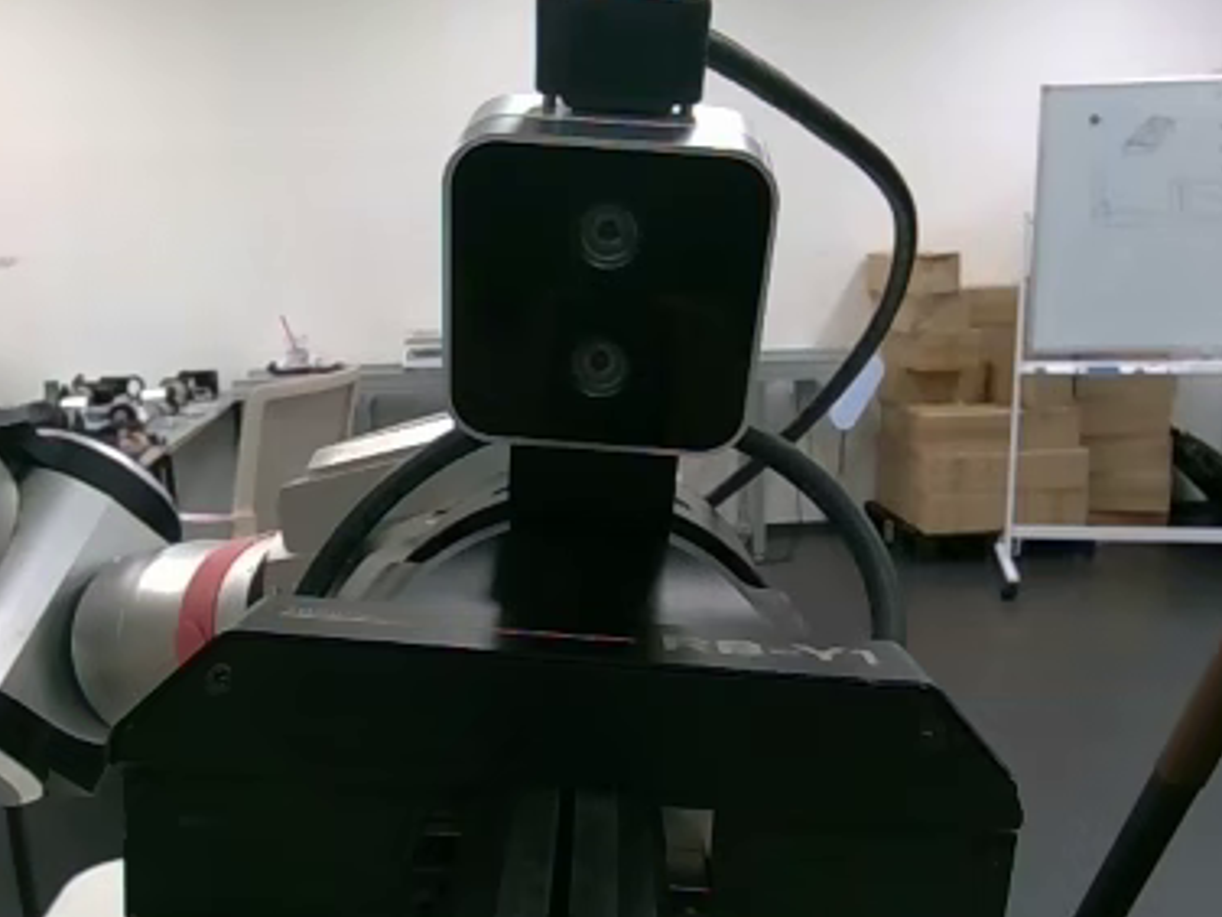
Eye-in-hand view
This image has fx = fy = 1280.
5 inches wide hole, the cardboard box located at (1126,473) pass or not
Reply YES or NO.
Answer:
NO
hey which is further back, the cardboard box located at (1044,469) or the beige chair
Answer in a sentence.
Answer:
As for the cardboard box located at (1044,469) and the beige chair, the farther away is the cardboard box.
